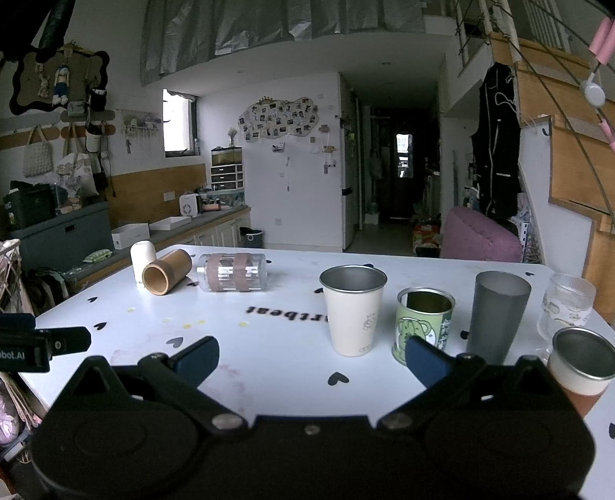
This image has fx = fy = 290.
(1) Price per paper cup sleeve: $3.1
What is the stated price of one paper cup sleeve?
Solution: One paper cup sleeve costs $3.1.
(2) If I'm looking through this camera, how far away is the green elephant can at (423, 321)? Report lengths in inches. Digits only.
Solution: 11.7
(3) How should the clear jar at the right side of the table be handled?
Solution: Grip it gently around its sides and keep it upright, in case it is breakable.
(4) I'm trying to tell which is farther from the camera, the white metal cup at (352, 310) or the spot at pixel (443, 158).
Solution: spot at pixel (443, 158)
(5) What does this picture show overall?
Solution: A robot gripper faces a white table holding assorted cups and containers, in a high-ceilinged home with a kitchen counter and a wooden staircase.
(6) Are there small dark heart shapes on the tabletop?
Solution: Yes, there are.
